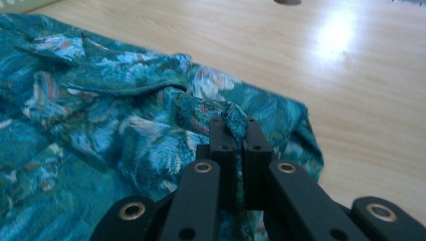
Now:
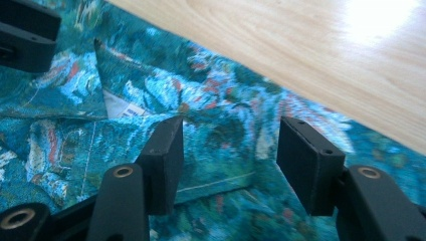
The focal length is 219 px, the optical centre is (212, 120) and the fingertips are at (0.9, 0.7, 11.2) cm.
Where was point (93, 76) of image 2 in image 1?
[80, 50]
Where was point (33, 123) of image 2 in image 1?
[35, 73]
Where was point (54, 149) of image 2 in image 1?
[52, 90]
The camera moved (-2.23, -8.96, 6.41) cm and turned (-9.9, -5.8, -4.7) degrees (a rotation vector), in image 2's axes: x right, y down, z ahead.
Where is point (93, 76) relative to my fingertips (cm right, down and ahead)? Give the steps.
Same point in image 1: (80, 50)
Lens distortion: small
With the camera's turn undone = (80, 50) rotated by (9.9, 5.8, 4.7) degrees = (108, 0)
Parallax in y = 0 - 76 = -76 px
Pixels from centre = 0 - 120 = -120 px
Depth = (focal length × move down - pixels from centre × move ahead) / parallax = (219 × (-8.96) - (-120) × 6.41) / (-76) = (-1962.24 - (-769.2)) / (-76) = -1193.04 / (-76) = 15.7 cm
Right of the camera = (x - centre x) × depth / focal length = (93 - 212) × 15.7 / 219 = -8.5 cm
Down from the camera = (y - centre y) × depth / focal length = (76 - 120) × 15.7 / 219 = -3.2 cm
Offset = (right, down, depth) - fingertips = (-8.5, -3.2, 15.7) - (0.9, 0.7, 11.2) = (-9.4, -3.9, 4.5) cm
Is that point where the fingertips would close? no
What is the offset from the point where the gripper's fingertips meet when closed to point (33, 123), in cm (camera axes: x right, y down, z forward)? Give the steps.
Same point in image 1: (35, 73)
Lens distortion: small
With the camera's turn undone = (35, 73) rotated by (9.9, 5.8, 4.7) degrees = (66, 23)
Parallax in y = 23 - 123 = -100 px
Pixels from centre = 23 - 120 = -97 px
Depth = (focal length × move down - pixels from centre × move ahead) / parallax = (219 × (-8.96) - (-97) × 6.41) / (-100) = (-1962.24 - (-621.77)) / (-100) = -1340.47 / (-100) = 13.4 cm
Right of the camera = (x - centre x) × depth / focal length = (33 - 212) × 13.4 / 219 = -11.0 cm
Down from the camera = (y - centre y) × depth / focal length = (123 - 120) × 13.4 / 219 = 0.2 cm
Offset = (right, down, depth) - fingertips = (-11.0, 0.2, 13.4) - (0.9, 0.7, 11.2) = (-11.9, -0.5, 2.2) cm
Is that point where the fingertips would close? no
